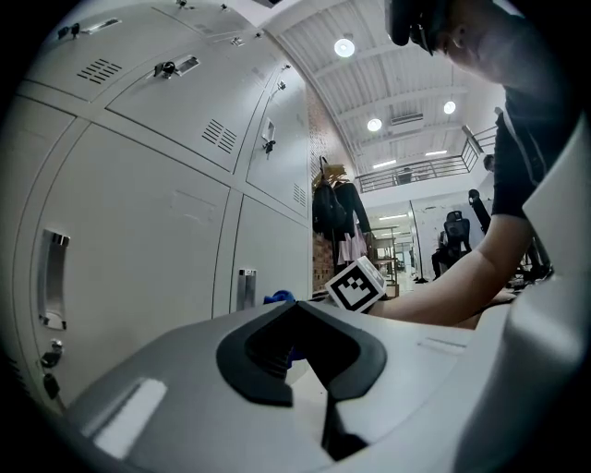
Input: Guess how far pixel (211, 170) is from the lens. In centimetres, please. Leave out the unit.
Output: 22
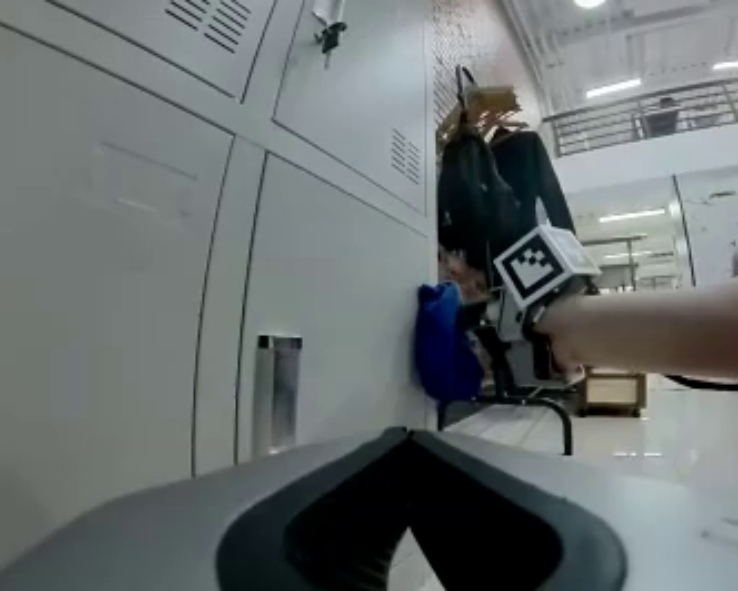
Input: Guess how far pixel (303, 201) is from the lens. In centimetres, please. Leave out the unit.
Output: 30
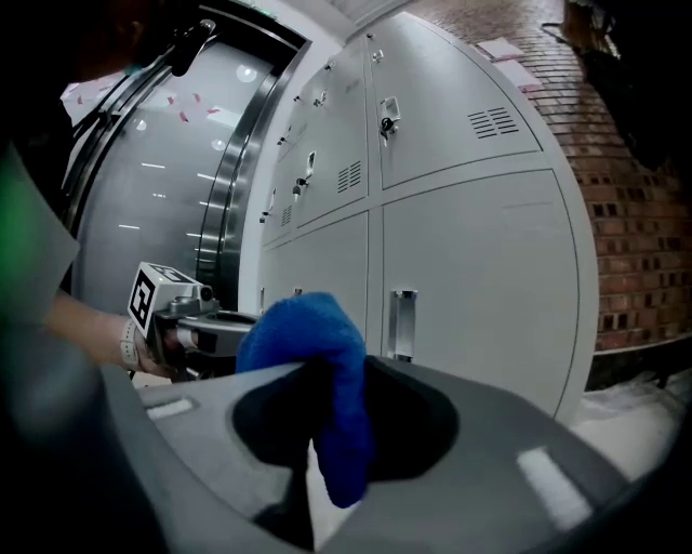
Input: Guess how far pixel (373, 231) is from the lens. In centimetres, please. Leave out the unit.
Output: 28
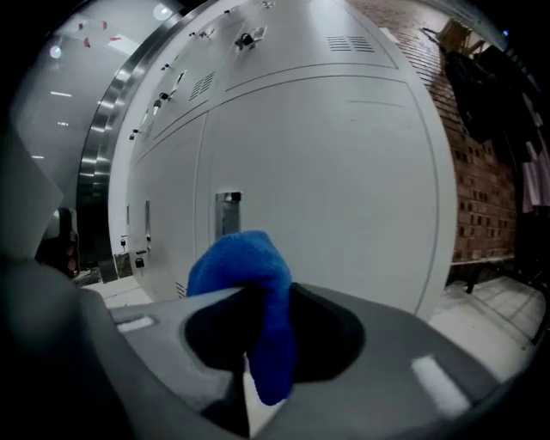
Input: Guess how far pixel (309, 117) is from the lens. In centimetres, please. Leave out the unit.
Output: 11
